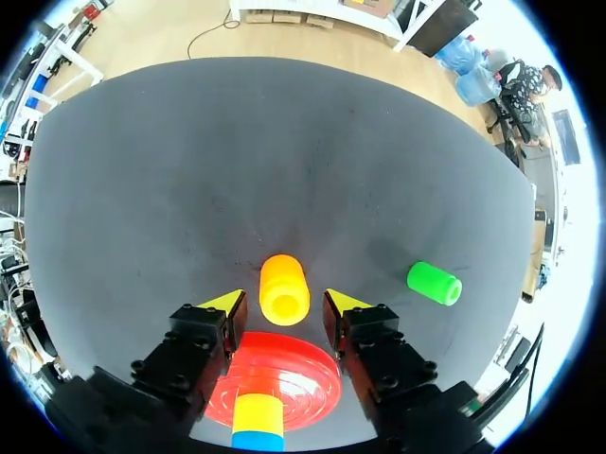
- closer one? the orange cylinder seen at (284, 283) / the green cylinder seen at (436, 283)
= orange cylinder
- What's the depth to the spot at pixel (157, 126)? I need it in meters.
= 0.134
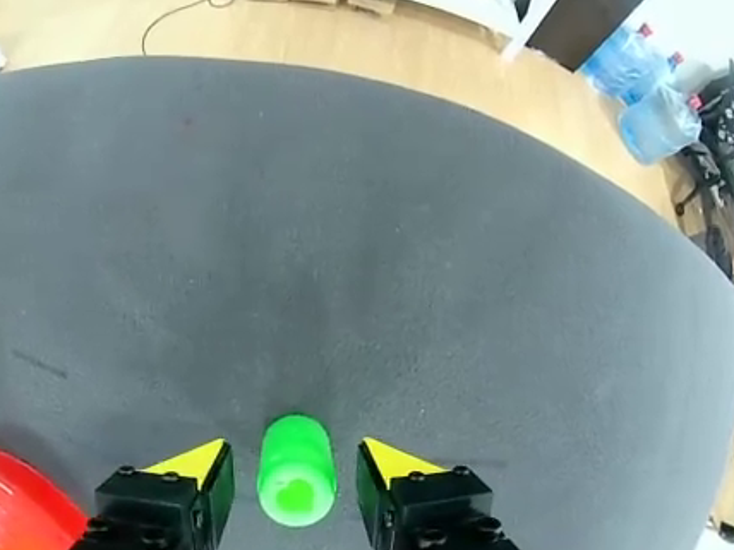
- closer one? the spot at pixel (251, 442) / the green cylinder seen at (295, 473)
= green cylinder seen at (295, 473)
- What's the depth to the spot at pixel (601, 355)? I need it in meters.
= 0.178
